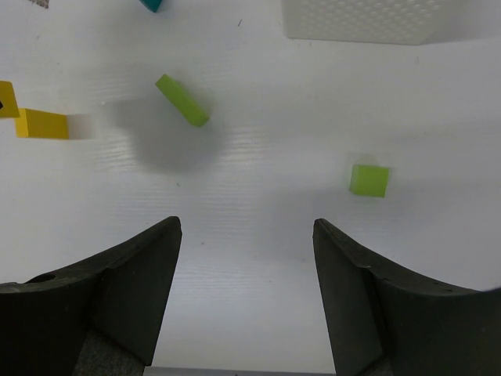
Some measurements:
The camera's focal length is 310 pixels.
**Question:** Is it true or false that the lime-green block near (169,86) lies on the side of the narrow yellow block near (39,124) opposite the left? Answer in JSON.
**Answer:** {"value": "true"}

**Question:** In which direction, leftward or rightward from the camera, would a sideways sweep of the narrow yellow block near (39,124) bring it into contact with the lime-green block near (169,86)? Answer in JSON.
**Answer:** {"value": "rightward"}

